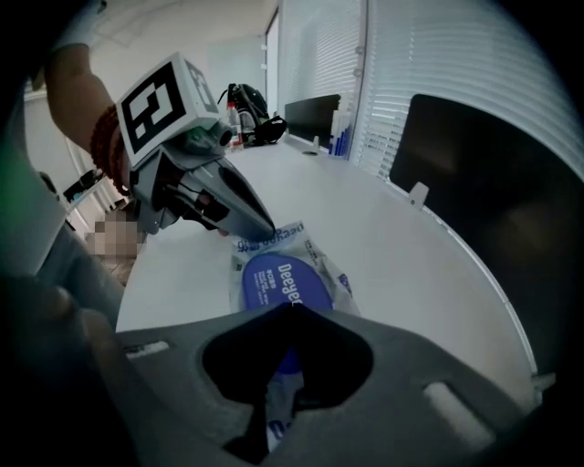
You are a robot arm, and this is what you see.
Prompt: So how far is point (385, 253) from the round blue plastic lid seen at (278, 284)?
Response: 15.8 cm

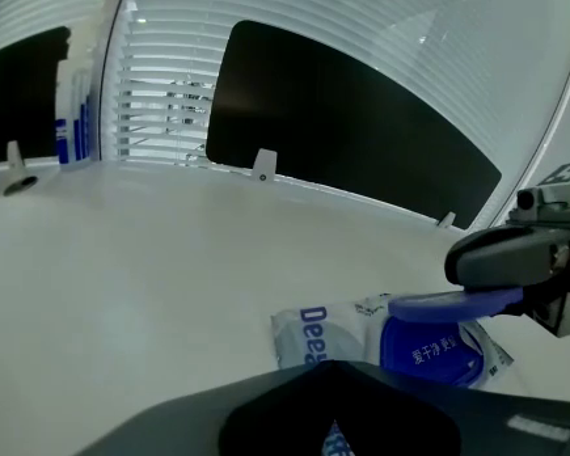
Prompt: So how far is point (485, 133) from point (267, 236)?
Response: 63.0 cm

